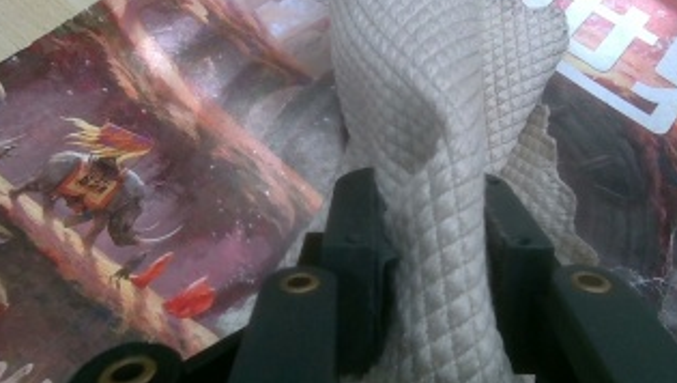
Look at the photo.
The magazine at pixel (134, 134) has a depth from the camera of 13 cm.
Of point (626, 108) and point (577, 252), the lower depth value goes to point (577, 252).
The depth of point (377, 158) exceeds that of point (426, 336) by 2 cm.
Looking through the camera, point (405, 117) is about 9 cm away.
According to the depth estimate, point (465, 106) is 8 cm from the camera.
